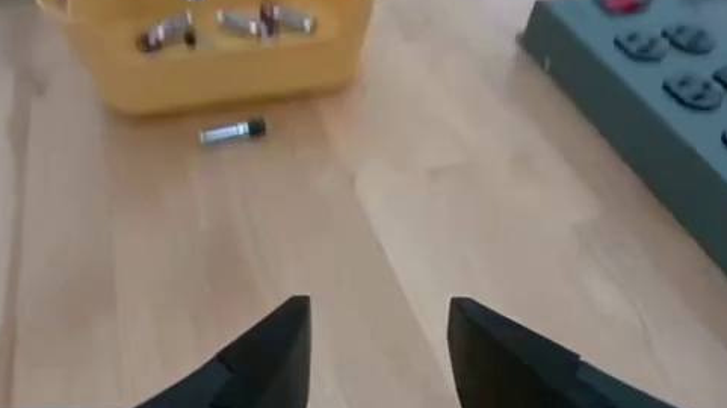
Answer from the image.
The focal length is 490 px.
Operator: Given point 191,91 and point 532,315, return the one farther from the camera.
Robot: point 191,91
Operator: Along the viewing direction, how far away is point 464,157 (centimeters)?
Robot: 31.9 centimeters
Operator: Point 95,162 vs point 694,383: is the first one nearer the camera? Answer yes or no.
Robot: no
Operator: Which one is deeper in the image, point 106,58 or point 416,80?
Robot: point 416,80
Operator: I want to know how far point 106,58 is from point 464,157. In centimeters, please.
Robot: 22.0 centimeters
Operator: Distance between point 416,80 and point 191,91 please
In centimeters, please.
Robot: 16.0 centimeters
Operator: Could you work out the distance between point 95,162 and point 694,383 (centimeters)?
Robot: 34.2 centimeters
